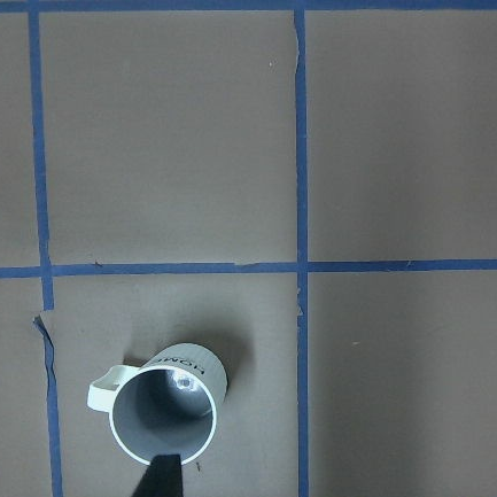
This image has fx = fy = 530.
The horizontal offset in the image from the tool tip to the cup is 14.8 cm left.
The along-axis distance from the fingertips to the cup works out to 33.7 cm.
